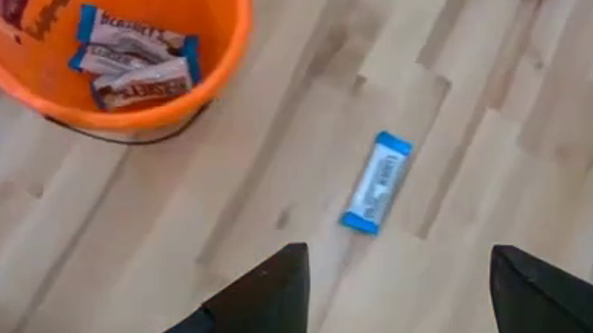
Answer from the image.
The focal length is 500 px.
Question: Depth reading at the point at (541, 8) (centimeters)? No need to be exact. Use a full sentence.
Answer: The point at (541, 8) is at a depth of 52 cm.

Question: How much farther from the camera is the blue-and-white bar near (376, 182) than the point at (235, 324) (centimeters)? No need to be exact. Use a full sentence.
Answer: Subtracting the depth of the point at (235, 324) from that of the blue-and-white bar near (376, 182) gives 38 cm.

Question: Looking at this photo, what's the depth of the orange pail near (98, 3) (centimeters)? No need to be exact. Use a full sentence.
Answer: The camera is separated from the orange pail near (98, 3) by 42 cm.

